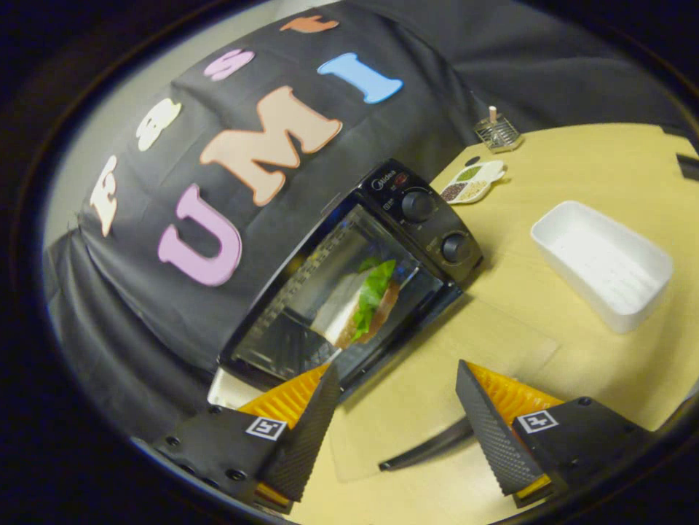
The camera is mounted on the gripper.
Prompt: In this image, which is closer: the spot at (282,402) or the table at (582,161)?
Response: spot at (282,402)

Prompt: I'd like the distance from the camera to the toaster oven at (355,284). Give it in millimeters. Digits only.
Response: 250

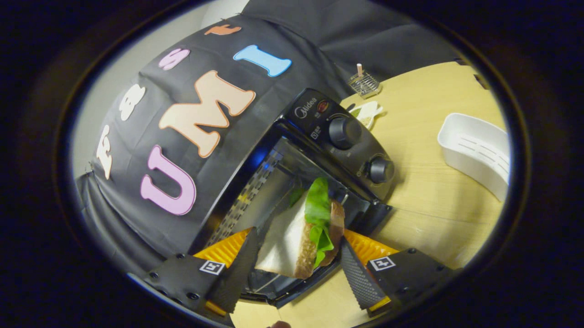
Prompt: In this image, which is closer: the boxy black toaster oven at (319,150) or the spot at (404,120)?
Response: boxy black toaster oven at (319,150)

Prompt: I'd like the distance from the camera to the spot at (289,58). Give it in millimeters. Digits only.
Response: 553

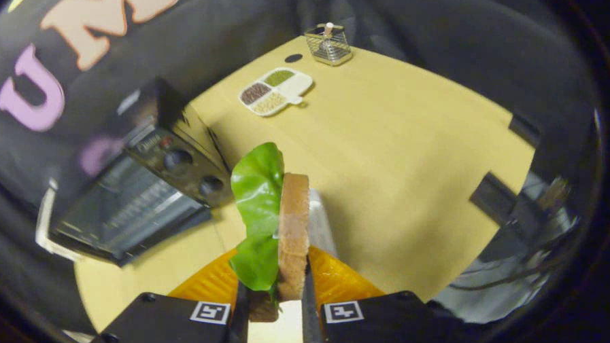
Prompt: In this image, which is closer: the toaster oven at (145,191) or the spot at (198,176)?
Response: spot at (198,176)

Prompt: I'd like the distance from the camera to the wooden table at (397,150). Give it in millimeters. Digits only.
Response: 306

